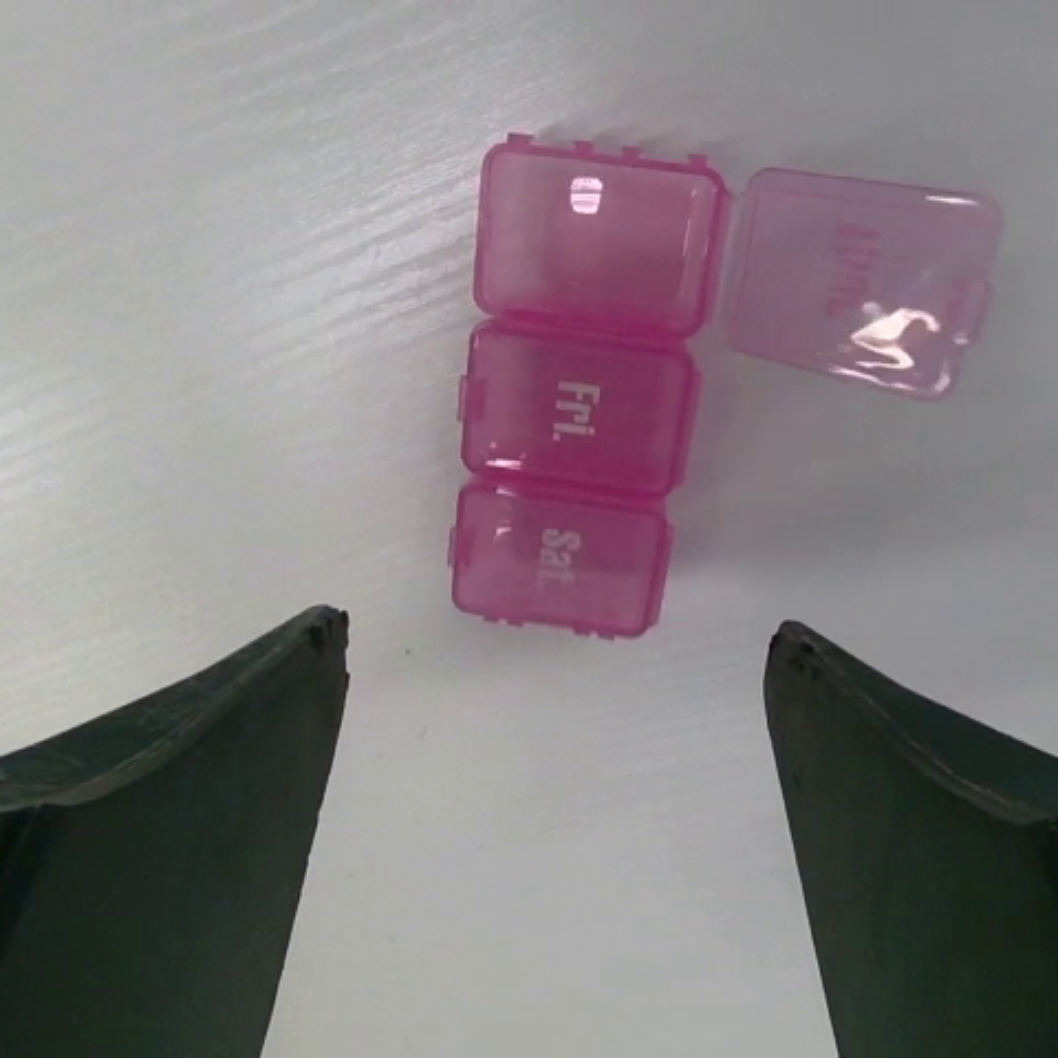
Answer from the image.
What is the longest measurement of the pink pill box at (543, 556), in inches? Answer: Approx. 1.6 in.
